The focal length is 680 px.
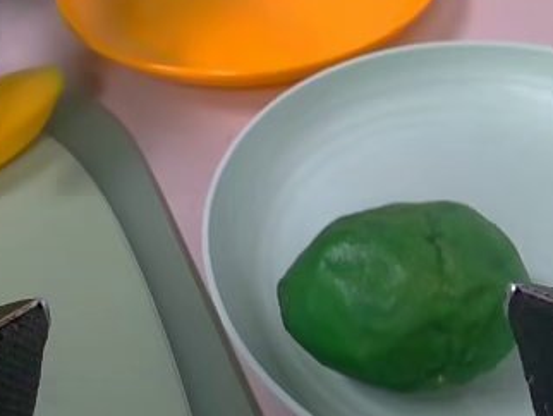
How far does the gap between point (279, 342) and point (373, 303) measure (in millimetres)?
44

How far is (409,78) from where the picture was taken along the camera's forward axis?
292 millimetres

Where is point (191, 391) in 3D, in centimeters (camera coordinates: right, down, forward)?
(-2.6, 5.7, 20.6)

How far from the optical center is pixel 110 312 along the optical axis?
0.226 meters

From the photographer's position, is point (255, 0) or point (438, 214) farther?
point (255, 0)

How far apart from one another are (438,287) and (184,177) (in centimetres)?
12.9

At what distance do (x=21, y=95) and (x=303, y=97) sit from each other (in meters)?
0.113

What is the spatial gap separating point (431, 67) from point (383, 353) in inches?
5.94

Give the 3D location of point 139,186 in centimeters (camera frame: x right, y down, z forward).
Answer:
(-5.5, -0.8, 27.0)

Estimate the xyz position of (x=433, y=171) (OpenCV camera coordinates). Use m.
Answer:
(0.059, -0.013, 0.268)

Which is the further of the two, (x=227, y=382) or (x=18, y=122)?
(x=18, y=122)

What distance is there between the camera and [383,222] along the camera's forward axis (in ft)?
0.627

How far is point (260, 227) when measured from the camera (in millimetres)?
246

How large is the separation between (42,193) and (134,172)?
1.49 inches

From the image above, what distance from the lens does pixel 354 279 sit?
18.2 centimetres

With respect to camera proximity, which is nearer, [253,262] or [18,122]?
[253,262]

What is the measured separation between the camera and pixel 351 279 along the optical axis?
18.3 cm

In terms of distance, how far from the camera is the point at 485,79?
0.958 feet

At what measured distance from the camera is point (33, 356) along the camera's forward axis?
0.302 feet

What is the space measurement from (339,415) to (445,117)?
14.2 cm

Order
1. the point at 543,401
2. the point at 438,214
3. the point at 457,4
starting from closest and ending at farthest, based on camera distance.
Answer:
the point at 543,401 < the point at 438,214 < the point at 457,4

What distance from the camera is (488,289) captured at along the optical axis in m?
0.181

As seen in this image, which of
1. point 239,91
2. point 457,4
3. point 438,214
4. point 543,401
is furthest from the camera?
point 457,4
